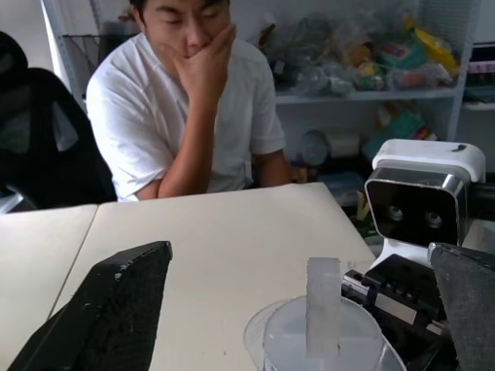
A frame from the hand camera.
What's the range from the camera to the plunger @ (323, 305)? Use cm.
10.8 cm, roughly.
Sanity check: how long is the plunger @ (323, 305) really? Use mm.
Estimated 29 mm.
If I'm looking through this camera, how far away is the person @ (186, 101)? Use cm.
80.7 cm or so.
